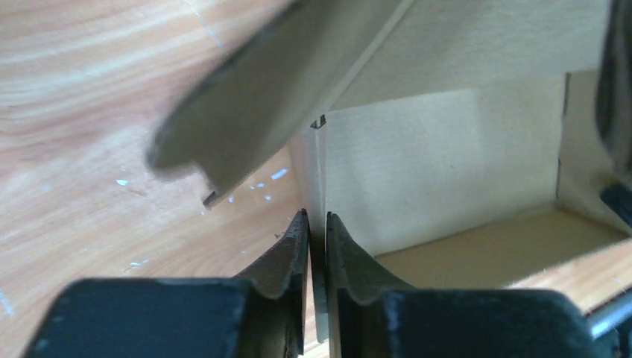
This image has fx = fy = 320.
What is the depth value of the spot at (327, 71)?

6.0 in.

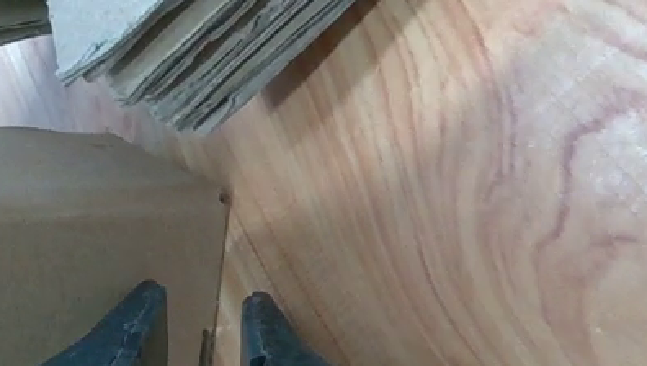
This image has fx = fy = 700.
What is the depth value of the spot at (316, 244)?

5.6 in.

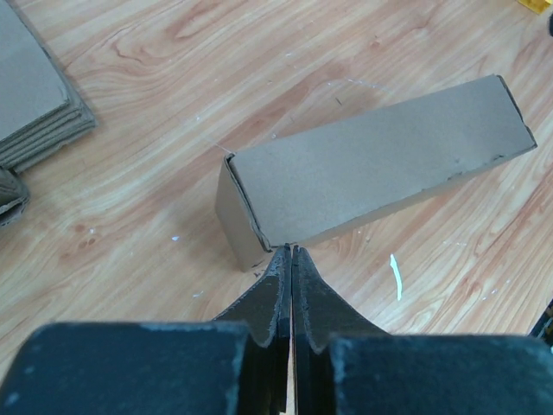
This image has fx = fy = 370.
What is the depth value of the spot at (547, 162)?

13.0 in.

